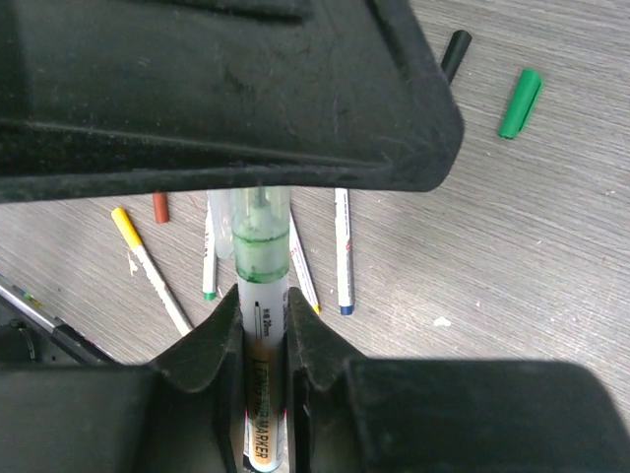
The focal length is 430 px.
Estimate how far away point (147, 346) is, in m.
0.41
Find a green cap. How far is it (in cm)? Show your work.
Pixel: (529, 88)
Endpoints: (509, 139), (535, 71)
Size in the image = √((535 - 509)² + (139 - 71)²) = 73 px
True size ≈ 4.3 cm
Depth = focal length × true size / size in the image = 430 × 4.3 / 73 = 25.3 cm
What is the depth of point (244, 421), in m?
0.11
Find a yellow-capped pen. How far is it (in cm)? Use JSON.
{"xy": [120, 216], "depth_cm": 39.9}
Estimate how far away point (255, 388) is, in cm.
11.0
